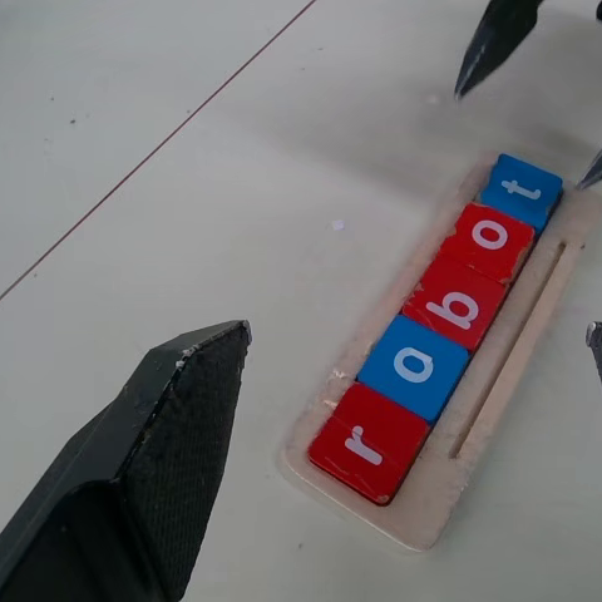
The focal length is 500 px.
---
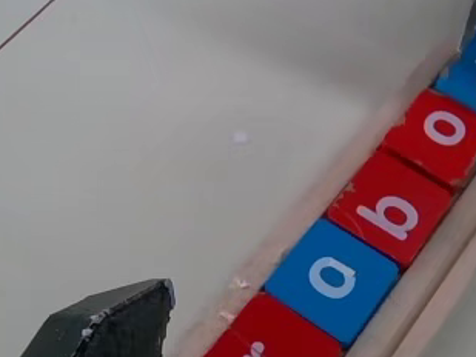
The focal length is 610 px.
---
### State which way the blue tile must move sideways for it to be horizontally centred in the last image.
left

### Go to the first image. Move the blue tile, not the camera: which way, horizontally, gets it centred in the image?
left

